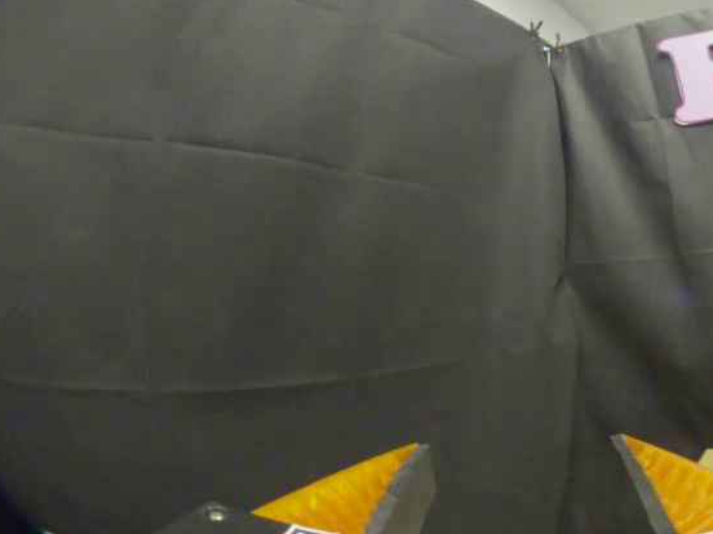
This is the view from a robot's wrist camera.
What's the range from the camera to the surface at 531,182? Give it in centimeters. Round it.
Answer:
100 cm
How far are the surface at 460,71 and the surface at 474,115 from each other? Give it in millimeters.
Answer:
153 mm
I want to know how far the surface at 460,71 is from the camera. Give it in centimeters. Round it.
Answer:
96 cm
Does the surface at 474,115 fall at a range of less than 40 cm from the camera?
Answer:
No
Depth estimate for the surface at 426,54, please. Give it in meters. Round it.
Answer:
0.91 m
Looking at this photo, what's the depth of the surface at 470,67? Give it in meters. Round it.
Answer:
0.98 m
